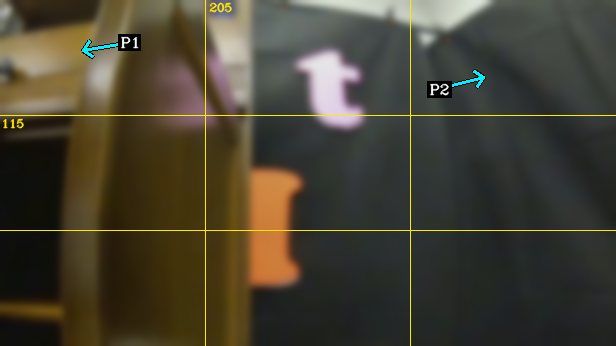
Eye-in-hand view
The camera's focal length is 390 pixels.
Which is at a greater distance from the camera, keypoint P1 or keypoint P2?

keypoint P2

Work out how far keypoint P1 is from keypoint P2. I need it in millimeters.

1078 mm

